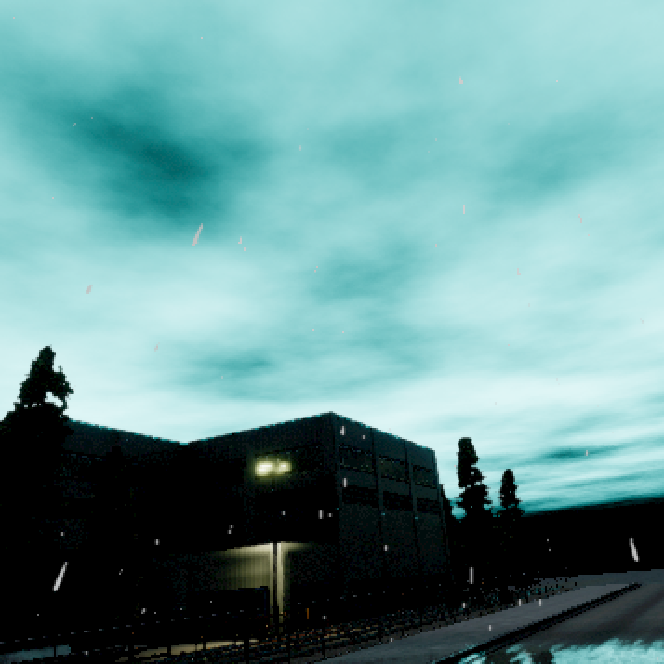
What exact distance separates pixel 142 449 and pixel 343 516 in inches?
733

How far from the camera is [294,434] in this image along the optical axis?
5359 centimetres

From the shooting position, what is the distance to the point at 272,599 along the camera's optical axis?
41.2 m

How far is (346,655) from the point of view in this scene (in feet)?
87.5

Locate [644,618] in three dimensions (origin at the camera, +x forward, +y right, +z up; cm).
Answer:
(3377, 1658, -1473)

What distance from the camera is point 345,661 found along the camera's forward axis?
2491 centimetres

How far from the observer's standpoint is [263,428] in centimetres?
5543

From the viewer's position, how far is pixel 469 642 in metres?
27.3

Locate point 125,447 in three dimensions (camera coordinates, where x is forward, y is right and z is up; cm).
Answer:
(5281, -1737, -918)

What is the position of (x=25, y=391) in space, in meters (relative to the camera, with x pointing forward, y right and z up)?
(31.24, -15.46, -2.69)

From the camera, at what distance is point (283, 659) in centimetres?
2628

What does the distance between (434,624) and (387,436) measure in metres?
24.7

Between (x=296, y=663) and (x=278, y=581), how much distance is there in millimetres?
15964

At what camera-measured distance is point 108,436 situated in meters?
51.7

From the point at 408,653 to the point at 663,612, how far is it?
19.1 m

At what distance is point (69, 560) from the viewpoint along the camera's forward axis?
61.6ft
